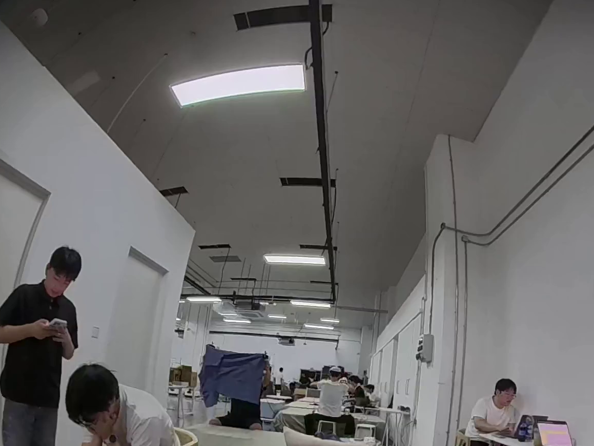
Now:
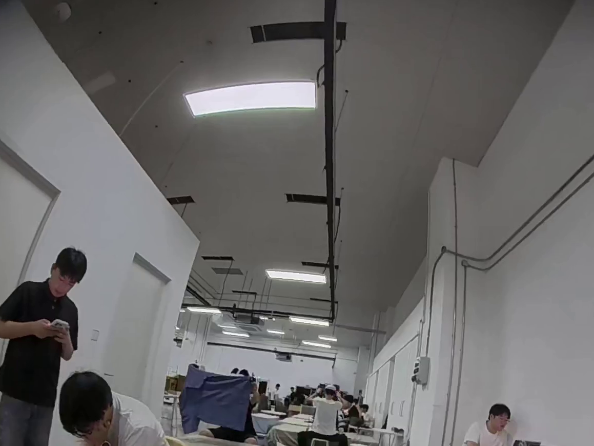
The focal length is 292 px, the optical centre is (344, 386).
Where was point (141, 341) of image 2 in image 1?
[142, 334]
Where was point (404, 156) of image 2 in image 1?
[398, 134]
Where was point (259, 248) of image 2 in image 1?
[256, 234]
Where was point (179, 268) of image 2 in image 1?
[176, 259]
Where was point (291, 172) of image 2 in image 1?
[284, 156]
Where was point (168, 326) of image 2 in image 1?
[168, 318]
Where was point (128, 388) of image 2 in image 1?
[132, 381]
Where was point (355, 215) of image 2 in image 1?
[351, 195]
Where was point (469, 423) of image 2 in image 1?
[475, 399]
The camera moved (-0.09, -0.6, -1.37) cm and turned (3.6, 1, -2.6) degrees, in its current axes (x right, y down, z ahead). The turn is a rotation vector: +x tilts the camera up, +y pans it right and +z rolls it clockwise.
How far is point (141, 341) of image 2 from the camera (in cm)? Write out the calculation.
Same point in image 1: (142, 334)
Lens distortion: too large to triangulate
Depth ~ 286.0 cm
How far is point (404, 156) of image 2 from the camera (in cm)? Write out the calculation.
Same point in image 1: (398, 134)
Lens distortion: too large to triangulate
Depth ~ 393.8 cm
